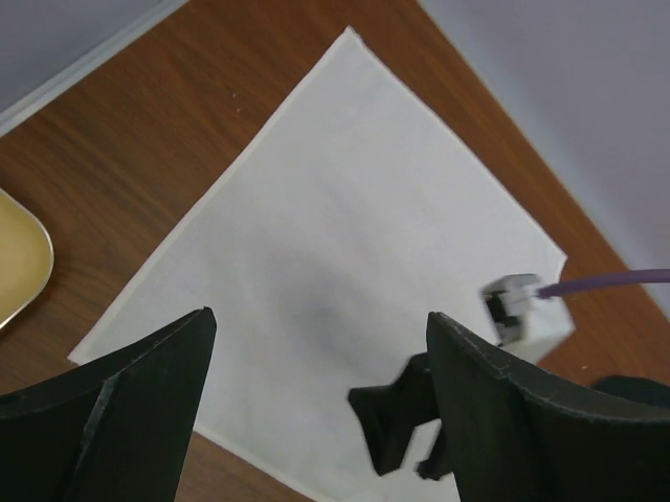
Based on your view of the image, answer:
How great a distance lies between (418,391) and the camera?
26.2 centimetres

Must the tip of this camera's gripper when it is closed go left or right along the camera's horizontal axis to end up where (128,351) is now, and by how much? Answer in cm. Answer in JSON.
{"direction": "left", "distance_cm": 4.6}

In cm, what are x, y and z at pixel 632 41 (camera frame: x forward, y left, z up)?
(50.3, -36.2, 26.6)

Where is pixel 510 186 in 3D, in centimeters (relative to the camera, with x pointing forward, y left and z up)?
(64.6, -26.8, 10.8)

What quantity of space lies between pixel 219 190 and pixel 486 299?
0.300 meters

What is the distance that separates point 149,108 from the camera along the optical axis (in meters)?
0.413

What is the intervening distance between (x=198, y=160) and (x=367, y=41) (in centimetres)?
29.6

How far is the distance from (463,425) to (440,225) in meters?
0.481

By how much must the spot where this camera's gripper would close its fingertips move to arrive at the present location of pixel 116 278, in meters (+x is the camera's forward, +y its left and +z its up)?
(0.232, 0.203, 0.002)

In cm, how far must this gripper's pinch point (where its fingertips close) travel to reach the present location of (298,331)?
31.5

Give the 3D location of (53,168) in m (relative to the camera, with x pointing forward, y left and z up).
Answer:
(0.368, 0.263, 0.078)

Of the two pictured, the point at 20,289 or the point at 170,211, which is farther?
the point at 170,211

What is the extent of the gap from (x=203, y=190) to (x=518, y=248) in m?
0.473

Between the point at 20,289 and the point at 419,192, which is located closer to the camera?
the point at 20,289

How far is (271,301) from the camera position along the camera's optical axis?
44.5cm

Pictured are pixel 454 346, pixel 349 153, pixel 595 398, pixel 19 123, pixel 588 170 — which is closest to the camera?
pixel 595 398

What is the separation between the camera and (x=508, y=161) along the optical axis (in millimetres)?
652

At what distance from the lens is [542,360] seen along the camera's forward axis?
0.627m

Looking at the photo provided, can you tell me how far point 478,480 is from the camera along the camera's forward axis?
9.5 centimetres

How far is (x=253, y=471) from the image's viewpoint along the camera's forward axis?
0.413 meters

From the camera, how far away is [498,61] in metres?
0.613

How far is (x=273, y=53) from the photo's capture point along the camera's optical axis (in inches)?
19.13

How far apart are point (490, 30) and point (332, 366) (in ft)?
1.709

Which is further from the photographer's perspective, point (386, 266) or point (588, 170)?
point (588, 170)

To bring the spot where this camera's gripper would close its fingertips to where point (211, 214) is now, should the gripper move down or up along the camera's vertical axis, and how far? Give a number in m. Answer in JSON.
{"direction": "up", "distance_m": 0.066}

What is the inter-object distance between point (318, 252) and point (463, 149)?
0.291m

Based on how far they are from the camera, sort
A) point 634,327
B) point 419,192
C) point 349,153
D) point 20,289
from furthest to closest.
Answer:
point 634,327
point 419,192
point 349,153
point 20,289
